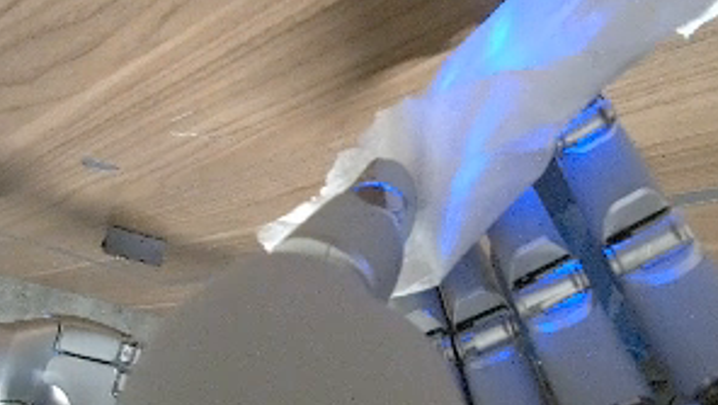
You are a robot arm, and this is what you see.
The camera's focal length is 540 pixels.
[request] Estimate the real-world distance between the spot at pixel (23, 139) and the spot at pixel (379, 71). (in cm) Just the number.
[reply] 25
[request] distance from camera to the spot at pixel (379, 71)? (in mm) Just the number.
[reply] 263
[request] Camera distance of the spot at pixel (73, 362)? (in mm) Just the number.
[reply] 386
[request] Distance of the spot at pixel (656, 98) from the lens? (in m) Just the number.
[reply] 0.25
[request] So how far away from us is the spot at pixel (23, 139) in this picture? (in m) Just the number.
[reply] 0.38
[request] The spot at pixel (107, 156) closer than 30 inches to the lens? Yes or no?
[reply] Yes.
